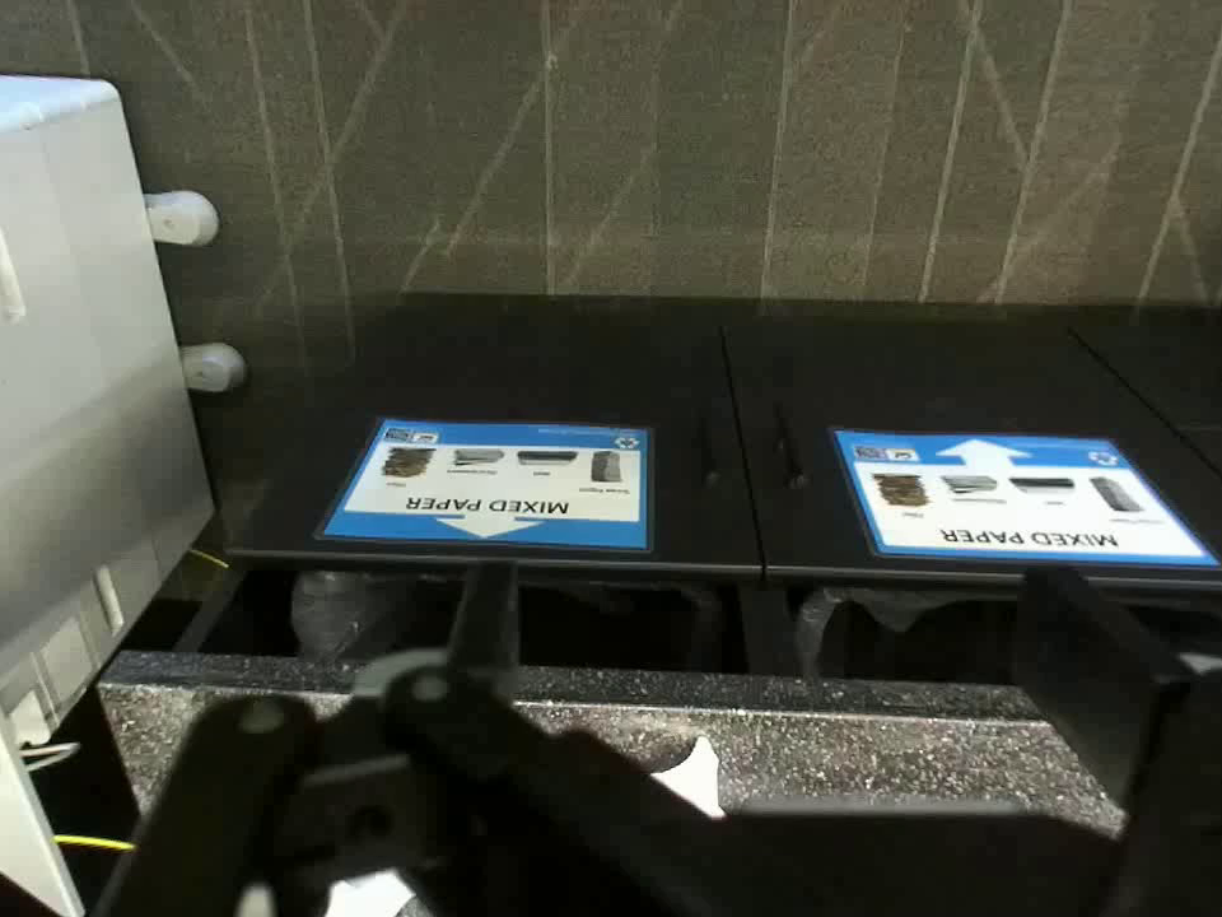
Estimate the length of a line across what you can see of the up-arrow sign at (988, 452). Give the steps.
Real size ≈ 8.4 cm
Endpoints: (938, 452), (1026, 452)
Apparent size = 1026 − 938 = 88 px
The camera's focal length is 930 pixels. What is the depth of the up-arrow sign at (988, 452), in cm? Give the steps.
Distance = focal length × real size / apparent size = 930 × 8.4 / 88 = 88.8 cm
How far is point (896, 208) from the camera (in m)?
1.25
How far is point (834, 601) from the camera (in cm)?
75.7
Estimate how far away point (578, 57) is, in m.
1.19
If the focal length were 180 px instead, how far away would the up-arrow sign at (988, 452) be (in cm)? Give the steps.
Distance = focal length × real size / apparent size = 180 × 8.4 / 88 = 17.2 cm
